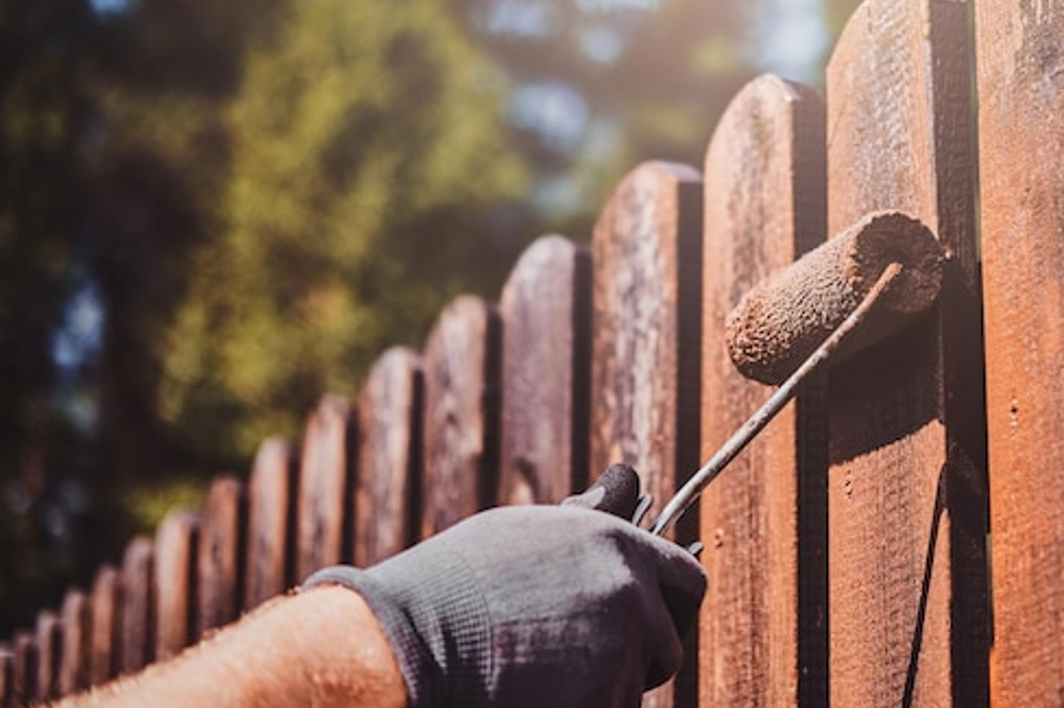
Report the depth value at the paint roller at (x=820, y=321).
About 113.8 centimeters.
